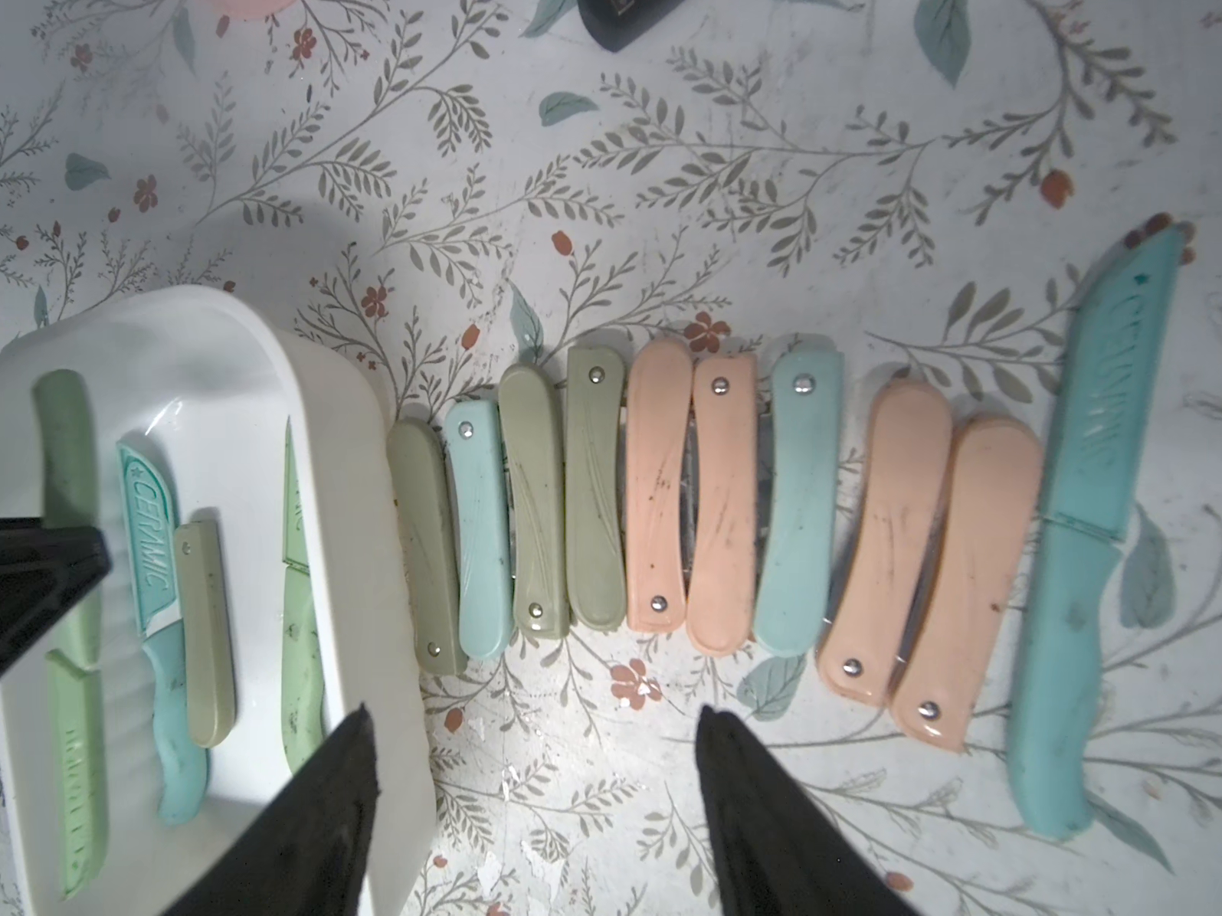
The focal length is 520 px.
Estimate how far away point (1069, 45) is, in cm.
15.6
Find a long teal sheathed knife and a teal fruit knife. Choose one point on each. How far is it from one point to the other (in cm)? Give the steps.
Long teal sheathed knife: pixel (1097, 432), depth ≈ 15.4 cm
Teal fruit knife: pixel (147, 492), depth ≈ 24.9 cm
Offset in the image plane ≈ 35.8 cm
Depth offset = 24.9 - 15.4 = 9.5 cm
Straight-line distance = √(offset in the image plane² + depth offset²) = √(35.8² + 9.5²) = 37.0 cm
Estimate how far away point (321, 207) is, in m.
0.232
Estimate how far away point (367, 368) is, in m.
0.227
